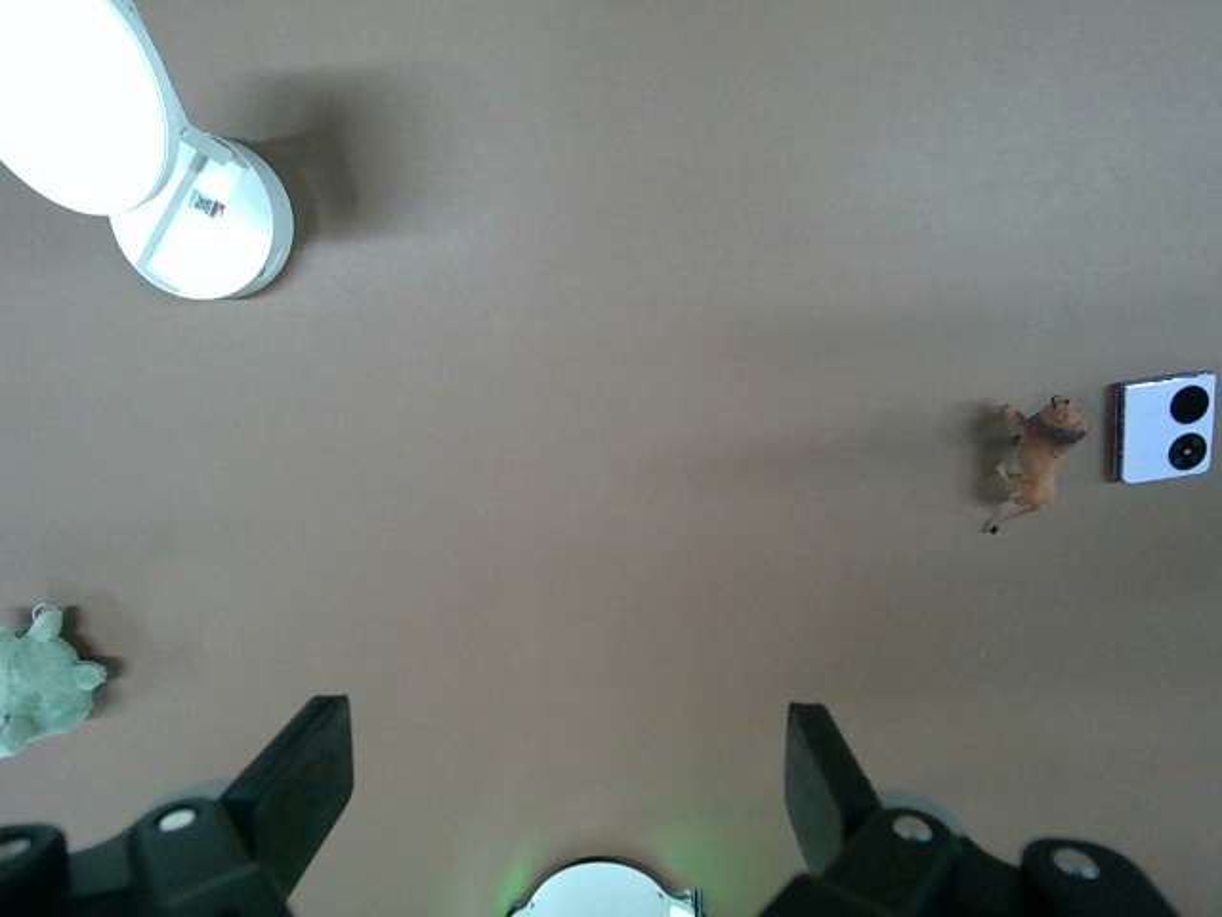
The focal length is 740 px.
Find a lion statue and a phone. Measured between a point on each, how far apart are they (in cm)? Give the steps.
Lion statue: at (1035, 459), depth ≈ 57.0 cm
Phone: at (1163, 430), depth ≈ 59.4 cm
Gap across the image ≈ 12.0 cm
Depth gap = 59.4 - 57.0 = 2.4 cm
Distance = √(gap across the image² + depth gap²) = √(12.0² + 2.4²) = 12.2 cm
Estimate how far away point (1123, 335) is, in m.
0.594
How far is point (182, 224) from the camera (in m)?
0.525
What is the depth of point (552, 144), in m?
0.550
